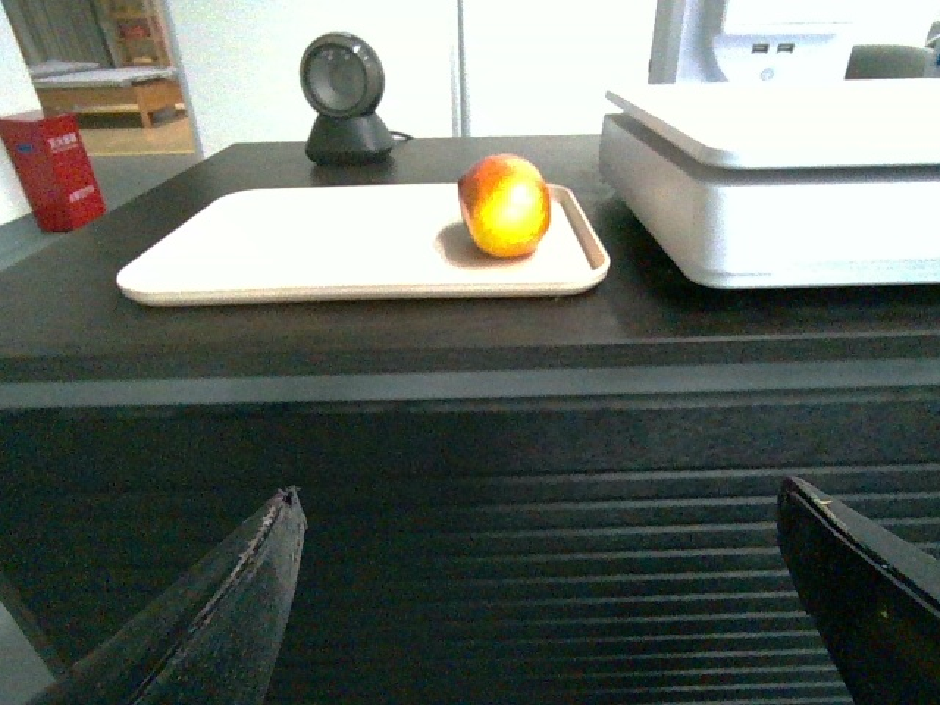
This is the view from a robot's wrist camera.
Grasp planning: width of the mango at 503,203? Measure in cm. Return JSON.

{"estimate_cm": 6.0}

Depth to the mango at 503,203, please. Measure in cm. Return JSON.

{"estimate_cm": 37.6}

